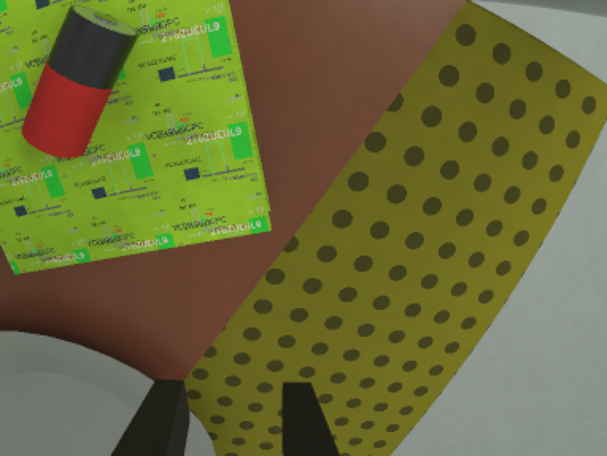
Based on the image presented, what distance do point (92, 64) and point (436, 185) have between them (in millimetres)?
197

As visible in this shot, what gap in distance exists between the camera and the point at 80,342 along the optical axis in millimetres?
298

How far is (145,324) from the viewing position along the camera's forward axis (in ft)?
0.966

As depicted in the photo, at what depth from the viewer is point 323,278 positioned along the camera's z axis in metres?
0.292

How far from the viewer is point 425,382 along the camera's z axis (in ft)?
1.147

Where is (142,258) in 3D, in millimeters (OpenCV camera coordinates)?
(-99, 18, 270)

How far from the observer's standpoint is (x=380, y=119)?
24.6 centimetres

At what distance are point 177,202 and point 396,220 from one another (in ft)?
0.427

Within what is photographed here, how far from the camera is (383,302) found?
306 millimetres

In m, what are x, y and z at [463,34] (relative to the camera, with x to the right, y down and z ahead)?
(0.088, -0.105, 0.225)

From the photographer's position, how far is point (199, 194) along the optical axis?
0.227 meters

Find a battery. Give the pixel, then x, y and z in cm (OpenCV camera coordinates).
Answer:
(77,81), at (-9.0, -6.0, 16.4)

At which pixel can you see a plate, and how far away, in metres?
[51,412], 0.328 metres

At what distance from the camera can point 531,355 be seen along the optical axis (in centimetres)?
139.7

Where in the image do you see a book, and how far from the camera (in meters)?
(8, 11), 0.171 meters
